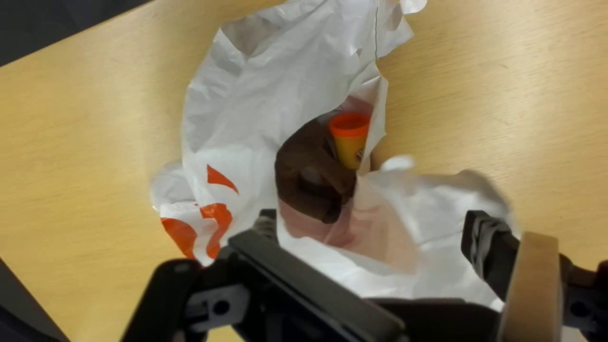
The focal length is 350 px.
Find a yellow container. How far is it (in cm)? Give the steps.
Position in the image: (349, 124)
Edge pixels: (340, 162), (352, 112)
Size in pixels = √((352 - 340)² + (162 - 112)²) = 51 px
Actual size ≈ 5.8 cm
Distance = focal length · actual size / size in pixels = 350 · 5.8 / 51 = 39.8 cm
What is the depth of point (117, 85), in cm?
45.4
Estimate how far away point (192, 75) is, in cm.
42.9
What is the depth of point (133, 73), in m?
0.444
